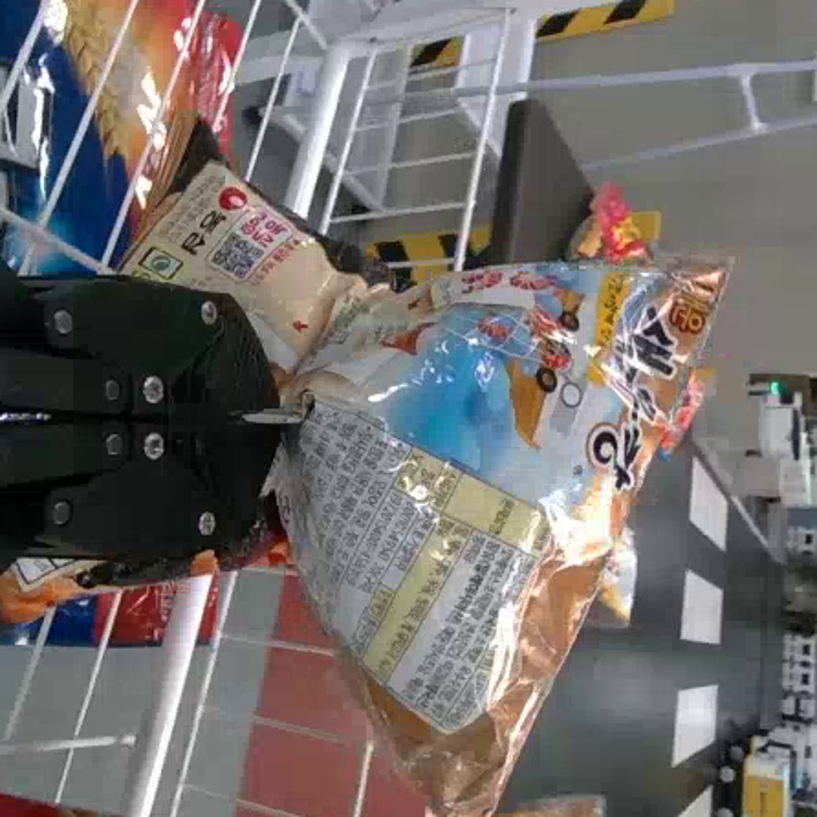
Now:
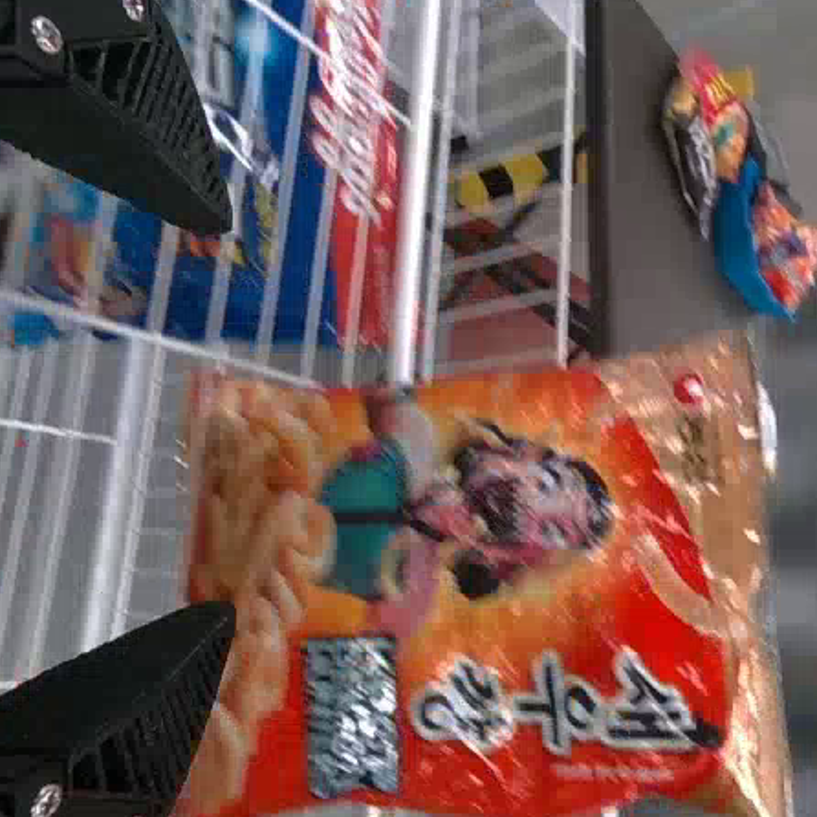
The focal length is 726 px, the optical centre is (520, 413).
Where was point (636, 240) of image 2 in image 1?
hidden
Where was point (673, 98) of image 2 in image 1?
[579, 237]
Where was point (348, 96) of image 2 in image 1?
hidden
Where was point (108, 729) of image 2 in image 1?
on the gripper
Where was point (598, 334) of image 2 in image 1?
hidden
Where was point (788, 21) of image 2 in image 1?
[698, 171]
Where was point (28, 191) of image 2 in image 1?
out of view
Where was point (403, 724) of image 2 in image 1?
out of view
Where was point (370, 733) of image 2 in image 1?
out of view
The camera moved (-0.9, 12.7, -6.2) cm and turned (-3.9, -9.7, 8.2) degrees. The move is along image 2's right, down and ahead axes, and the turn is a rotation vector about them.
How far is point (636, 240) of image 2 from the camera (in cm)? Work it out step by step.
Match in image 1: hidden, so can't triangulate
Depth by eye ≈ 107.3 cm
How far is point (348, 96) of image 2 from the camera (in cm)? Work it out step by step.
Match in image 1: hidden, so can't triangulate
Depth by eye ≈ 37.7 cm
